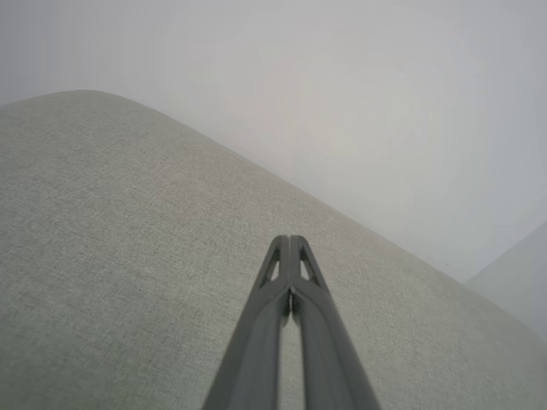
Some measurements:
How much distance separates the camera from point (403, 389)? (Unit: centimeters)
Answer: 24 cm
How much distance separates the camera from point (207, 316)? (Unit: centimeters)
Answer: 21 cm
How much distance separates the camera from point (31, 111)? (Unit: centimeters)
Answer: 30 cm
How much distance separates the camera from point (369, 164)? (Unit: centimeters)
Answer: 61 cm
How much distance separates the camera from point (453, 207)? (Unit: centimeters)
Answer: 64 cm
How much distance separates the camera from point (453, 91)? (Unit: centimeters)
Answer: 49 cm
